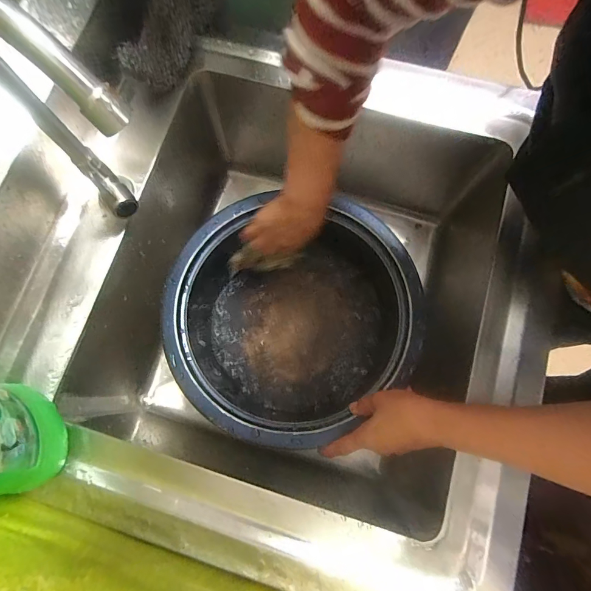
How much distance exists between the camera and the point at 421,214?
25.07 inches

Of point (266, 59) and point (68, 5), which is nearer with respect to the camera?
point (68, 5)

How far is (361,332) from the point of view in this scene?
0.568 m

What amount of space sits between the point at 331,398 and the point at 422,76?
17.26 inches

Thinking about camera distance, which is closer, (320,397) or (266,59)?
(266,59)

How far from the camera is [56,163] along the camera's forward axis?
1.301 feet

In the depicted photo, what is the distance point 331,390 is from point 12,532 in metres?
0.384

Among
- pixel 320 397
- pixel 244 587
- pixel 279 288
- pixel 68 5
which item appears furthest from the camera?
pixel 279 288

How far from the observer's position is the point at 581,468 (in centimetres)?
25.8

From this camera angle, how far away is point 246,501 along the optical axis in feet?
1.150

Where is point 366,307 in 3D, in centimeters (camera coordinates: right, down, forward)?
(11.2, 2.0, 58.0)

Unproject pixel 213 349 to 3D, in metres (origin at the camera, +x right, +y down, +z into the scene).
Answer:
(-0.132, 0.089, 0.584)

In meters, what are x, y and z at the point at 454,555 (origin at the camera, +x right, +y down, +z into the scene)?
(0.147, 0.241, 0.333)

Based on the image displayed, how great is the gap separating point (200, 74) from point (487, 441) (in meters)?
0.519

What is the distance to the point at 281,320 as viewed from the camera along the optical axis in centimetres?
59.1

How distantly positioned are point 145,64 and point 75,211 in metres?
0.189

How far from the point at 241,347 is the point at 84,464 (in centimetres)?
27.5

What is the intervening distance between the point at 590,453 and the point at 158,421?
0.512 m

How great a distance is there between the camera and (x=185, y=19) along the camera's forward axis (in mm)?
440

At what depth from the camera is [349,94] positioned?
1.094 feet

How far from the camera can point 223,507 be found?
1.139 feet

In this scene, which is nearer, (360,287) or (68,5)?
(68,5)

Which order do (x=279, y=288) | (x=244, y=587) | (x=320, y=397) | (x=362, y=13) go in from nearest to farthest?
1. (x=362, y=13)
2. (x=244, y=587)
3. (x=320, y=397)
4. (x=279, y=288)
